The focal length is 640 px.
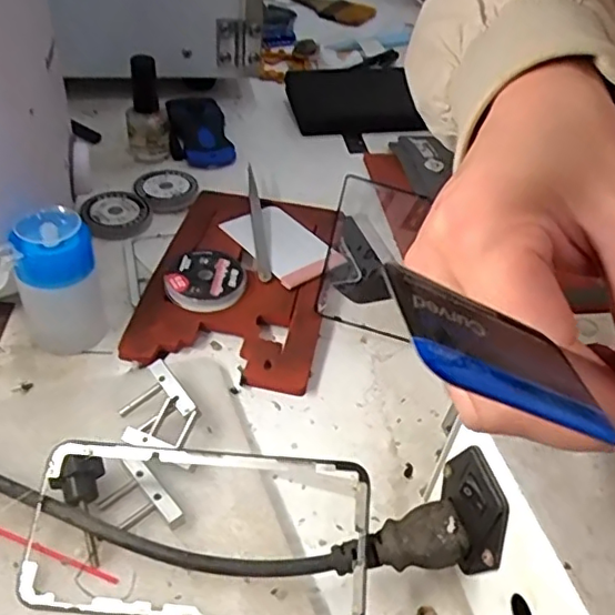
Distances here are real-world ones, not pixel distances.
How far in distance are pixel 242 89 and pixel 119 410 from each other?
38.6 centimetres

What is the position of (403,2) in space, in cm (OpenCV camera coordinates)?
(11.9, -37.9, 79.3)

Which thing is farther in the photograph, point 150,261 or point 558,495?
point 150,261

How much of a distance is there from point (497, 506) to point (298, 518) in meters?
0.102

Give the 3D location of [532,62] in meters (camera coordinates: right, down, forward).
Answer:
(0.077, -0.084, 0.218)

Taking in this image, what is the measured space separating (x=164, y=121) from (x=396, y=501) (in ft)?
1.114

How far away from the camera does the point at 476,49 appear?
0.272m

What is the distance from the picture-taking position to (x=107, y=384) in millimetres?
344

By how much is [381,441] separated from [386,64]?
46.3 cm

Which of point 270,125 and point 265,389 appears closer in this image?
point 265,389

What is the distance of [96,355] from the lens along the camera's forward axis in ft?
1.191

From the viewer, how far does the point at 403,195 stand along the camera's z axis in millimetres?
480

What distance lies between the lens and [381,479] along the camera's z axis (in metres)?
0.324

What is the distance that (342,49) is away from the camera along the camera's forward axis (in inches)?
26.73

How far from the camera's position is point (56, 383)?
0.343m

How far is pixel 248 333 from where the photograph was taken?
37.7 cm

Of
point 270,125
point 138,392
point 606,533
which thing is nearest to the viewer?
point 606,533

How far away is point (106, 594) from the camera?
0.263 meters

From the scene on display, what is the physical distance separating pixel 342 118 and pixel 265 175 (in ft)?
0.442

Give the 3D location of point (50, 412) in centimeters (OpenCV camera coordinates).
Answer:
(-13.2, 5.4, 32.6)

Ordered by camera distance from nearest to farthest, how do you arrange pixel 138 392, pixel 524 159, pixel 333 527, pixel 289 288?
pixel 524 159 < pixel 333 527 < pixel 138 392 < pixel 289 288

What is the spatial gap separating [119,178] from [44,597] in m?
0.311

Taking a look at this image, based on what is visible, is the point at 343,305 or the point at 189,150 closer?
the point at 343,305
